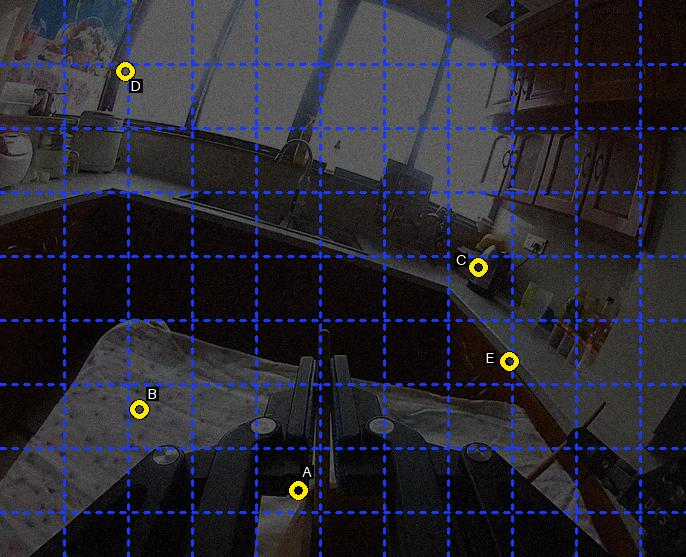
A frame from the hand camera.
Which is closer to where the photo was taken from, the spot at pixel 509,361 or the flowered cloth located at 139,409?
The flowered cloth located at 139,409
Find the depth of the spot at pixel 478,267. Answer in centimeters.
135.2 centimetres
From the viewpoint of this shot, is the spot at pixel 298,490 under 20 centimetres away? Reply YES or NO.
YES
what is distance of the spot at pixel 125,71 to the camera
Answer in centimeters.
138.9 centimetres
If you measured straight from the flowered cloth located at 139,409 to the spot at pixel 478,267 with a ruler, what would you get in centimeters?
137.2 centimetres
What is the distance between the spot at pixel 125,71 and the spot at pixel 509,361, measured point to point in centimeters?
253.0 centimetres
